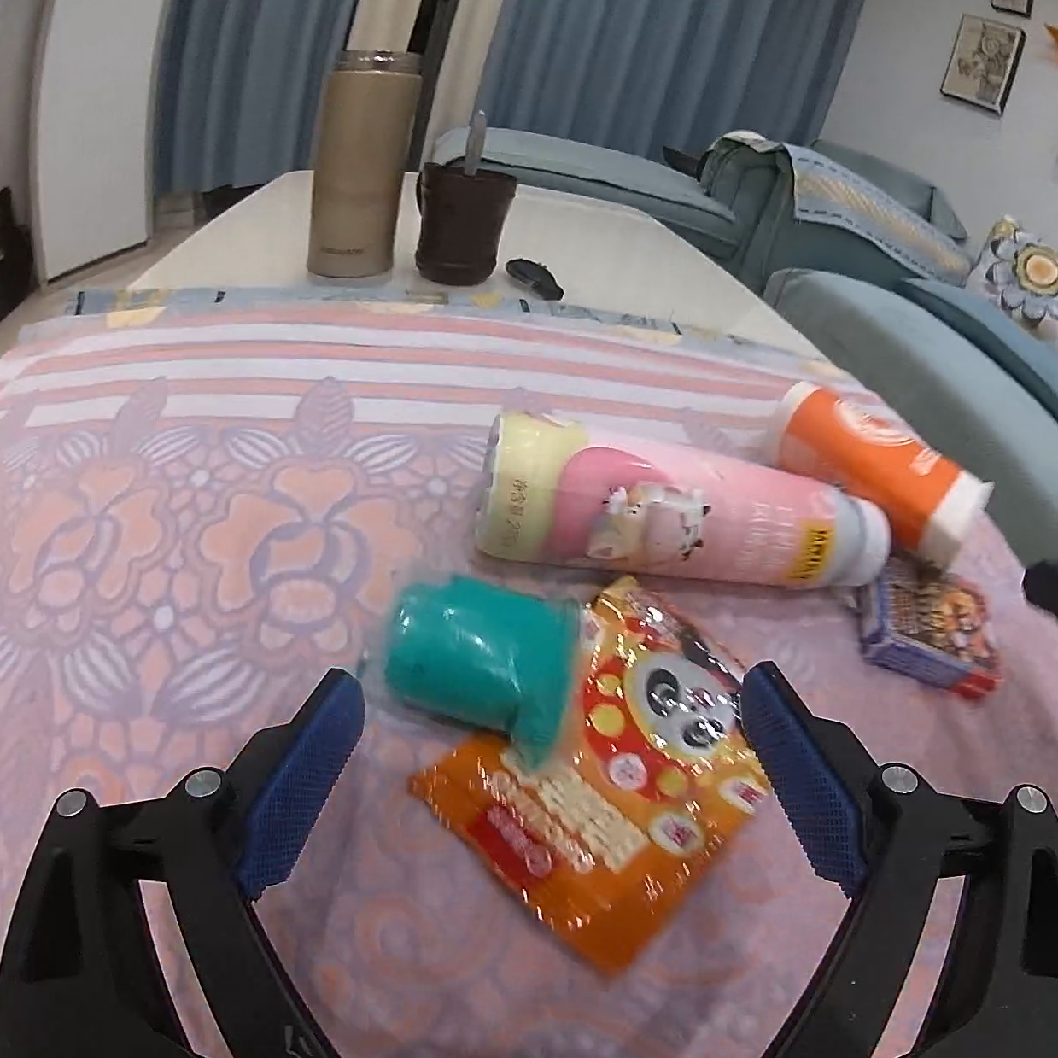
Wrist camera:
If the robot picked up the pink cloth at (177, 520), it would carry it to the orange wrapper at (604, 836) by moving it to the right in the frame.
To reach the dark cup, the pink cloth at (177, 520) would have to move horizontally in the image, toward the right.
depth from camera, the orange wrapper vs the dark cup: closer
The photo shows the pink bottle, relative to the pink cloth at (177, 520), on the right.
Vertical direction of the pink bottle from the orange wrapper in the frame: up
